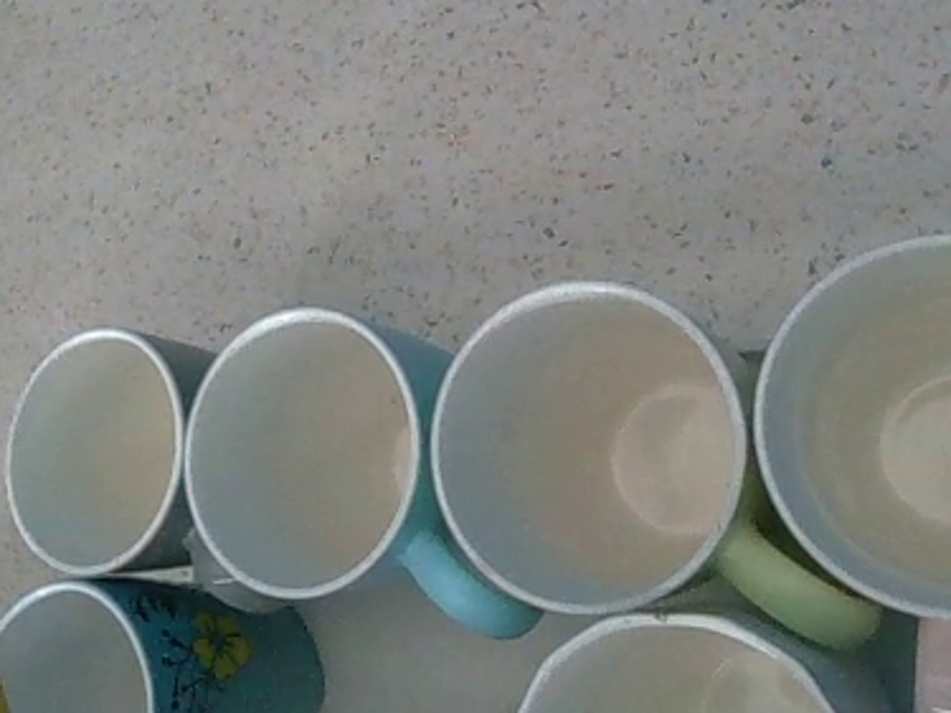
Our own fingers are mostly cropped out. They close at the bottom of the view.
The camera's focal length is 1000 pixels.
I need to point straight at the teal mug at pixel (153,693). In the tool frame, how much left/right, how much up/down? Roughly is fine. It's 10 centimetres left and 15 centimetres down.
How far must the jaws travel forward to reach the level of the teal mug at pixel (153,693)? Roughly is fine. 14 centimetres from the fingertips.
